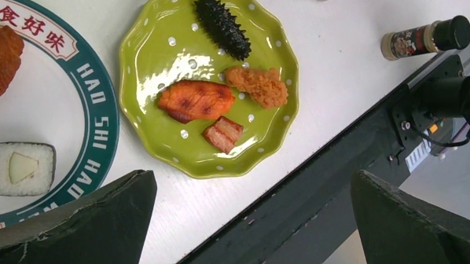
1. In a depth map where nearer surfaces are rendered brighter, which of the black-capped spice bottle at column 440, row 36 or the sushi roll at column 21, row 159 would appear darker?
Options: the black-capped spice bottle | the sushi roll
the black-capped spice bottle
2. If this picture were projected onto a translucent screen, which side would the sushi roll at column 21, row 159 be on for someone watching from behind it: right or left?
Options: left | right
right
3. Placing a thin print of this photo face up on a lightbox and looking down, which side would the sushi roll at column 21, row 159 appear on: right or left?
Options: left | right
left
4. If a function returns true when its first argument is nearer the camera, does `check(the black-capped spice bottle at column 440, row 36, the sushi roll at column 21, row 159)` return true?
Options: no | yes
no
